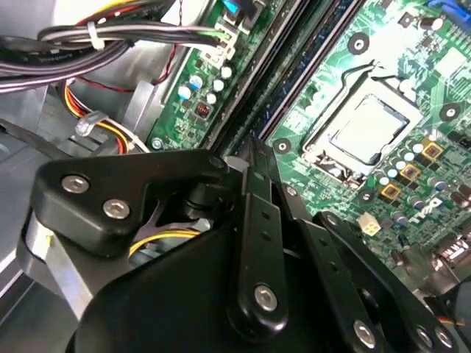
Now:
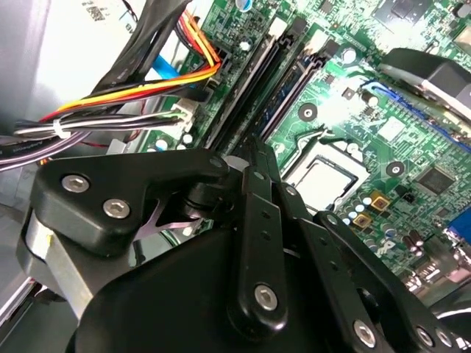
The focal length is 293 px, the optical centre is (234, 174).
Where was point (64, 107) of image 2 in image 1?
[102, 8]
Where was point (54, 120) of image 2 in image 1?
[88, 23]
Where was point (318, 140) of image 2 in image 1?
[368, 76]
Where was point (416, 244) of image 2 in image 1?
[468, 199]
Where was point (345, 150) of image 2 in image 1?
[397, 88]
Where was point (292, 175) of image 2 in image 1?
[337, 119]
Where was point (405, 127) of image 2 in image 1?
[465, 61]
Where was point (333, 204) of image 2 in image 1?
[379, 153]
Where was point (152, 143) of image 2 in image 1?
[184, 83]
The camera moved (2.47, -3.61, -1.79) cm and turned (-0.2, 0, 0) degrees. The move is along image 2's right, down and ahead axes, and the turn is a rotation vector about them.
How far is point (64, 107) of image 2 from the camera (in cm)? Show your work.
In image 1: (102, 8)
Lens distortion: small
Without the rotation = (102, 8) rotated by (0.2, 0, 0) degrees = (102, 7)
Parallax in y = 7 - 107 = -100 px
Pixels from centre = 7 - 174 = -167 px
Depth = (focal length · move down - pixels from centre · move ahead) / parallax = (293 · (-3.61) - (-167) · (-1.79)) / (-100) = (-1057.73 - 298.93) / (-100) = -1356.66 / (-100) = 13.6 cm
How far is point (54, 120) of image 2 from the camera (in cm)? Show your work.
In image 1: (88, 23)
Lens distortion: small
Without the rotation = (88, 23) rotated by (0.2, 0, 0) degrees = (88, 22)
Parallax in y = 22 - 120 = -98 px
Pixels from centre = 22 - 174 = -152 px
Depth = (focal length · move down - pixels from centre · move ahead) / parallax = (293 · (-3.61) - (-152) · (-1.79)) / (-98) = (-1057.73 - 272.08) / (-98) = -1329.81 / (-98) = 13.6 cm
